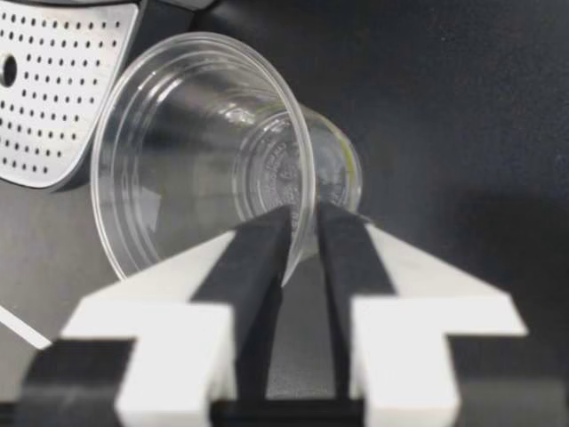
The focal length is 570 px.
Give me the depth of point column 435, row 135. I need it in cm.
20.8

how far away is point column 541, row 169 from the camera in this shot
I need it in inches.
7.4

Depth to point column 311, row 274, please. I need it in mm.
238

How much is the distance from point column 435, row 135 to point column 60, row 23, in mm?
186

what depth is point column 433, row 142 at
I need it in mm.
208

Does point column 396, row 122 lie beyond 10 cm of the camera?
Yep.

